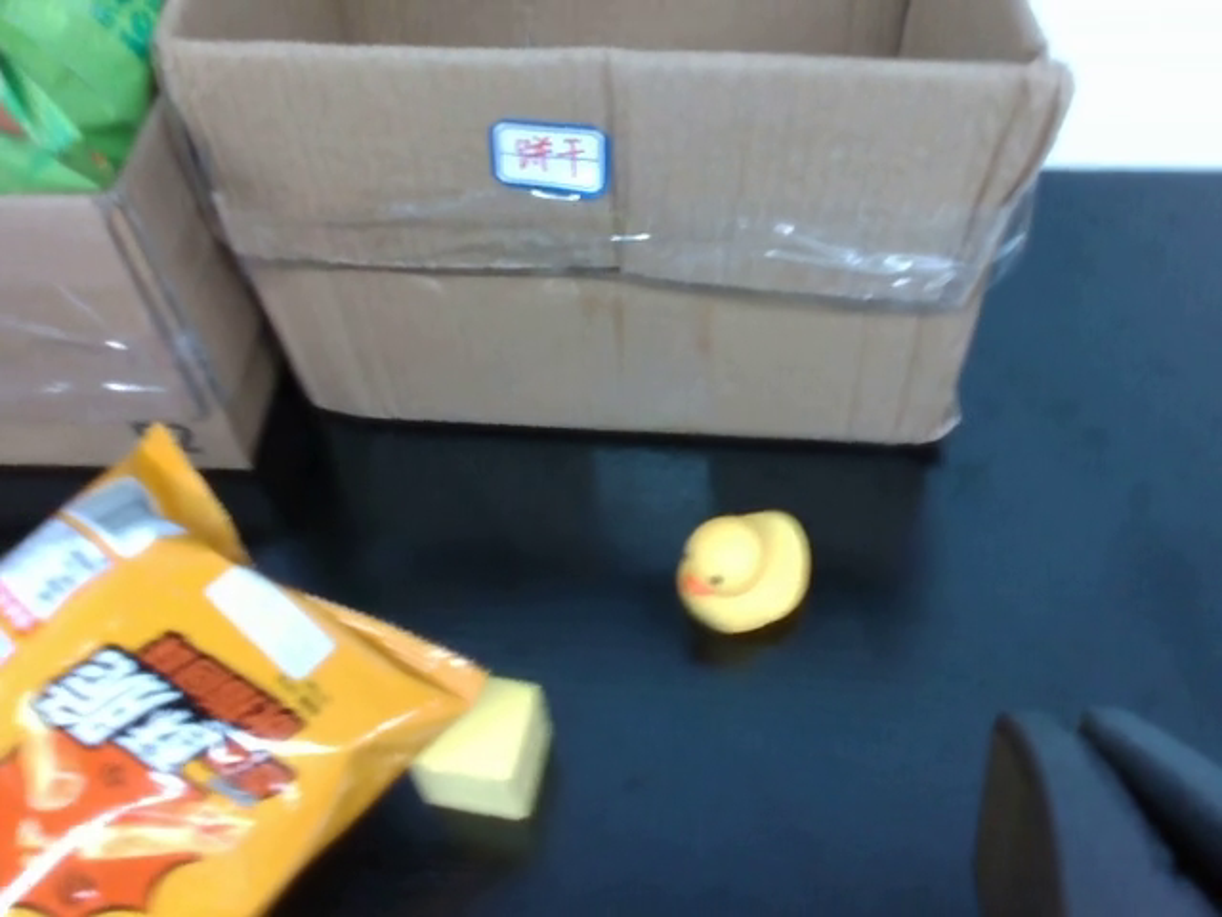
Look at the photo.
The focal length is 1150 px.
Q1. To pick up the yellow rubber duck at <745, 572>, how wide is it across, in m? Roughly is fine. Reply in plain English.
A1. The real-world width of the yellow rubber duck at <745, 572> is close to 0.05 m.

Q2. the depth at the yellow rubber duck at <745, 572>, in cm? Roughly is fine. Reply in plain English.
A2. Along the camera's viewing axis, the yellow rubber duck at <745, 572> is 42 cm out.

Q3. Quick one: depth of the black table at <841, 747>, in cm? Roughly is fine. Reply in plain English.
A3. Looking through the camera, the black table at <841, 747> is about 41 cm away.

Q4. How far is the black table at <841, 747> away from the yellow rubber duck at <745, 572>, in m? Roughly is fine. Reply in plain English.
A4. A straight line from the black table at <841, 747> to the yellow rubber duck at <745, 572> would be 0.07 m long.

